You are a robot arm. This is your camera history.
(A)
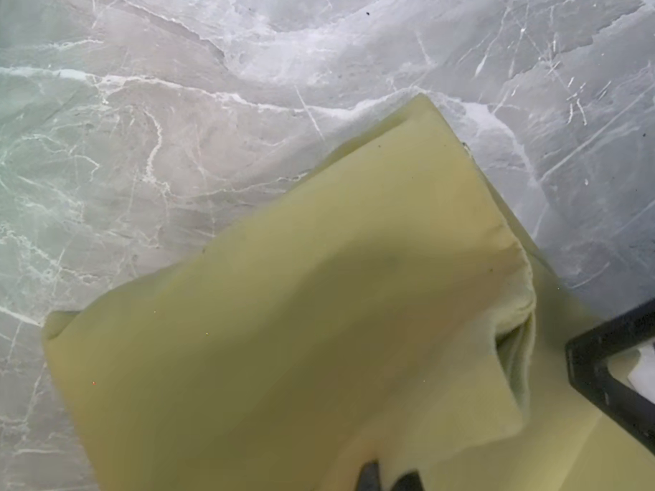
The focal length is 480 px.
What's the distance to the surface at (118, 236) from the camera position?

approx. 0.271 meters

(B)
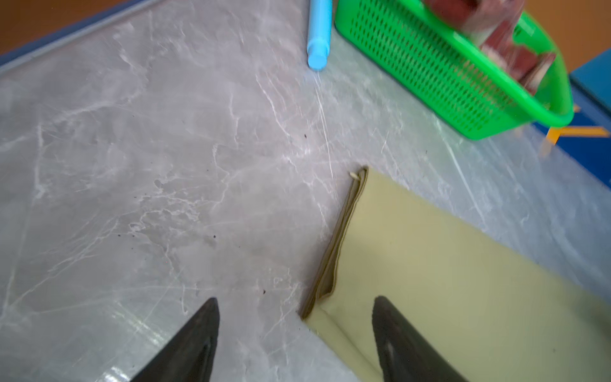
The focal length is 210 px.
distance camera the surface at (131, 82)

approx. 0.208 meters

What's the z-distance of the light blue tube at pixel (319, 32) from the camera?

approx. 0.281 meters

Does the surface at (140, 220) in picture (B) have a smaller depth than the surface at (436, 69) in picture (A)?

yes

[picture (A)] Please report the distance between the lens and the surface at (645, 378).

approx. 0.185 meters

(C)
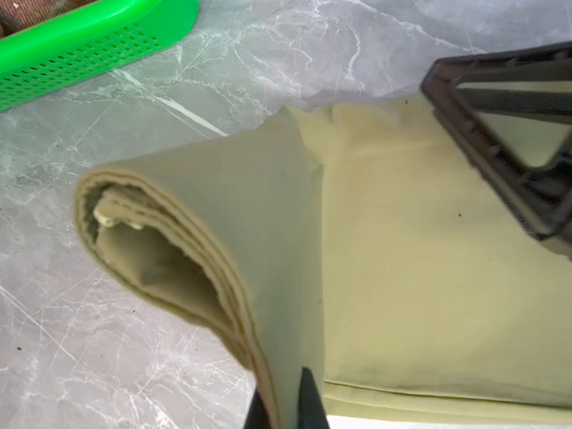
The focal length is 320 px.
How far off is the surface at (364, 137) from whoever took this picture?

approx. 0.238 meters

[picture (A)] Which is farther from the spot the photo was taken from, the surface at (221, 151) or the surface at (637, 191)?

the surface at (221, 151)

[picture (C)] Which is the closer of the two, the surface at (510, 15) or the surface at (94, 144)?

the surface at (510, 15)

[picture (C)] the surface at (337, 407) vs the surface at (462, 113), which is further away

the surface at (337, 407)

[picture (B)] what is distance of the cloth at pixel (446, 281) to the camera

approx. 0.241 meters

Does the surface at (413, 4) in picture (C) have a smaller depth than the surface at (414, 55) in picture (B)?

yes

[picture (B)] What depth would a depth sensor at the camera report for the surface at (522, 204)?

approx. 0.342 meters

